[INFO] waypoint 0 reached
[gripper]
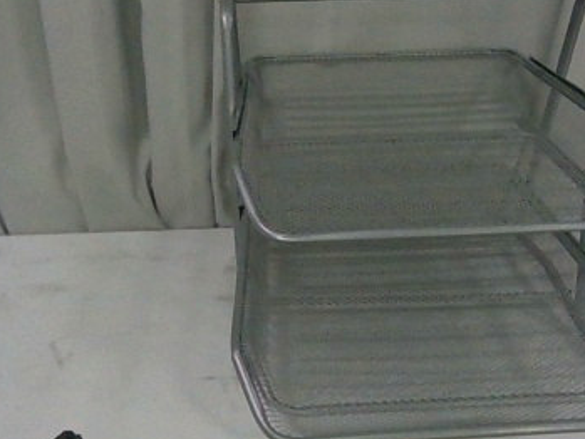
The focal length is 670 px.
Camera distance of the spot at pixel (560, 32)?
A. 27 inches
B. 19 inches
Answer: A.
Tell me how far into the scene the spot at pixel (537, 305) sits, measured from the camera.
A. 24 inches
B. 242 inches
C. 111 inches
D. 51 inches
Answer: A.
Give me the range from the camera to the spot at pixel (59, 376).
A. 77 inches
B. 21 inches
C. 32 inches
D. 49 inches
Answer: B.
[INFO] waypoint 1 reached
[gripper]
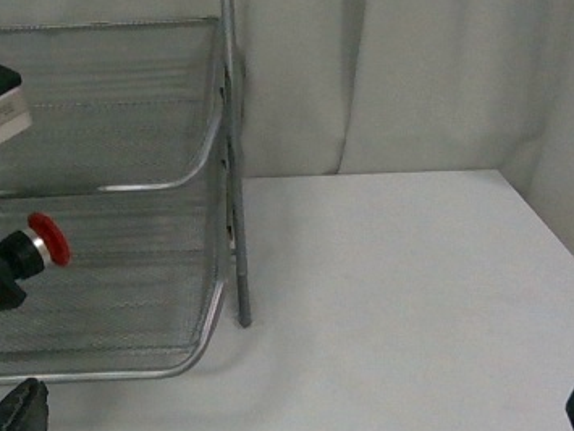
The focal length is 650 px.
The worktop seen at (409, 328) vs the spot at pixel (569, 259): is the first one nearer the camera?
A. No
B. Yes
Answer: B.
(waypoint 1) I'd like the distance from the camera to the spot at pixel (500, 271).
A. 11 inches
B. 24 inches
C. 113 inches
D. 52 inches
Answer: B.
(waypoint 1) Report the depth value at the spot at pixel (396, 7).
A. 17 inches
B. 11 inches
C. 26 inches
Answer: C.
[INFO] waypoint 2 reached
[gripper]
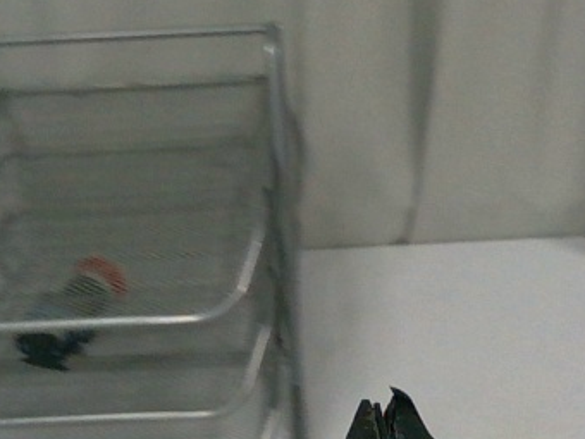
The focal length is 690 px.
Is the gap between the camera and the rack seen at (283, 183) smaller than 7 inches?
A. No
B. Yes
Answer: A.
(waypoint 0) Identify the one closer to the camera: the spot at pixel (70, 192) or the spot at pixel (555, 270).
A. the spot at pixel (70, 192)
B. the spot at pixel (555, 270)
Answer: B.
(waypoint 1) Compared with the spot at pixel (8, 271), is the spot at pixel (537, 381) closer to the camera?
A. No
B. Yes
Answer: A.
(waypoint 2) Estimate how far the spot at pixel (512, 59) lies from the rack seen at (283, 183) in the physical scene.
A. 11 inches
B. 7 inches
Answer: A.
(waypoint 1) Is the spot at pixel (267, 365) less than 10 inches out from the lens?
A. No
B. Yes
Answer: A.
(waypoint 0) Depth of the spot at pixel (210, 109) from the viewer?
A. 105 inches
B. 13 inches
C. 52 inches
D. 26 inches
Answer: D.
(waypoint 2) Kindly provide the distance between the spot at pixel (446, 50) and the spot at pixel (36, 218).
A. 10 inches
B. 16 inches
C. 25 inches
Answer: B.
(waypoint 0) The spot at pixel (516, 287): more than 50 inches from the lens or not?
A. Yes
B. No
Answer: B.
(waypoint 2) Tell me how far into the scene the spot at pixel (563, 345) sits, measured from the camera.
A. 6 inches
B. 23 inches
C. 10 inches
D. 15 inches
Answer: B.
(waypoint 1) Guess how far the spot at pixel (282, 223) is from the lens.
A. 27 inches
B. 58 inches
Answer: A.
